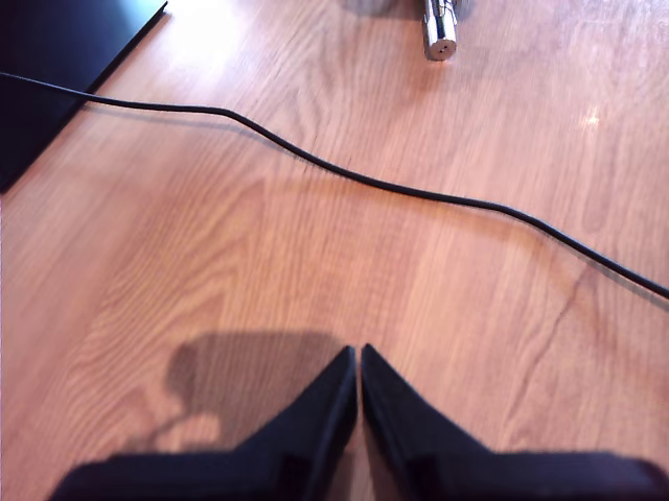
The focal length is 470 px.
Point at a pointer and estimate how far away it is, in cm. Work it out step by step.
Pixel: (439, 31)
Endpoints: (423, 30), (456, 30)
Apparent span = 456 − 423 = 33 px
Actual span ≈ 2.0 cm
Depth = focal length × actual span / apparent span = 470 × 2.0 / 33 = 28.5 cm
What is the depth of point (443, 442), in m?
0.081
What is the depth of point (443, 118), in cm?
28.8
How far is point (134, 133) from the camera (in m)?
0.309
